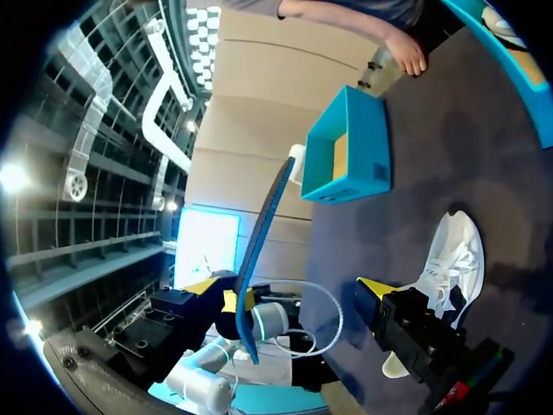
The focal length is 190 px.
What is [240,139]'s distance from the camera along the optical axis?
6.642 ft

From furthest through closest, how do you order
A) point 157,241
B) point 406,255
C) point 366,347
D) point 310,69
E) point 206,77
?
1. point 157,241
2. point 206,77
3. point 310,69
4. point 366,347
5. point 406,255

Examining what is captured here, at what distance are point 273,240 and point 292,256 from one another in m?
0.304

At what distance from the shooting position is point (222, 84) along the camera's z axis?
1.845m

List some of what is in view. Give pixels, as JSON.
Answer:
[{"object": "insole", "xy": [254, 248]}]

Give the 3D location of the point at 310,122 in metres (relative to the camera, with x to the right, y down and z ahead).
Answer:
(0.416, -1.100, 2.164)

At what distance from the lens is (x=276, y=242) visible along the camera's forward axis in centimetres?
206.3

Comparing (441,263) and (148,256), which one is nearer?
(441,263)

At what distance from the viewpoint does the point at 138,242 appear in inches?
192.82

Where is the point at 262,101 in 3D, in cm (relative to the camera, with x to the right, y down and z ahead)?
(-20.4, -134.5, 207.8)

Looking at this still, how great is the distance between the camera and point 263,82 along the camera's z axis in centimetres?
185.4

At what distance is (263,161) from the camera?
2063 mm

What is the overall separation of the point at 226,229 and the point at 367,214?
1539 millimetres

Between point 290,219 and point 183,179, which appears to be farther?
point 183,179

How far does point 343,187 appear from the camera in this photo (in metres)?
0.469

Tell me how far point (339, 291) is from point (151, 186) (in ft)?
20.221

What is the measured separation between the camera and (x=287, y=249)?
2080 mm

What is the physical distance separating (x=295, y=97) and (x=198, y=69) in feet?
14.432
